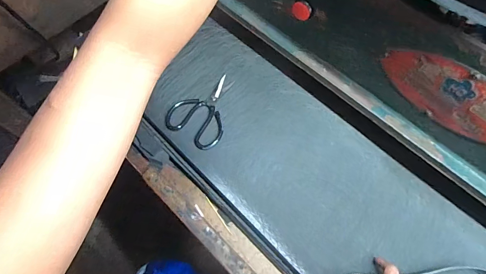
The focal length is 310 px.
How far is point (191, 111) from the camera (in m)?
0.728
